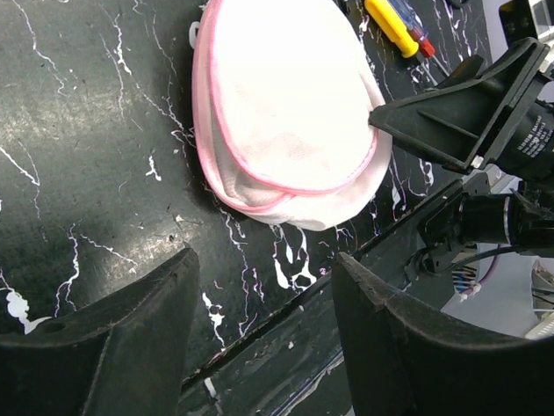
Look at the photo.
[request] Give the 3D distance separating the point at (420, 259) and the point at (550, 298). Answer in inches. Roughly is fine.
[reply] 18
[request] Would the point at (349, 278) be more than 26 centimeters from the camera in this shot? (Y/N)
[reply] N
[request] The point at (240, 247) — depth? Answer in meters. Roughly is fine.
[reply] 0.27
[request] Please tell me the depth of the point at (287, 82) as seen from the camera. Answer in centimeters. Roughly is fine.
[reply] 26
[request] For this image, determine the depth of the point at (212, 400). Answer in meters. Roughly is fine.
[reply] 0.25
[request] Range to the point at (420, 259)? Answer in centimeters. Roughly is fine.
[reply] 43
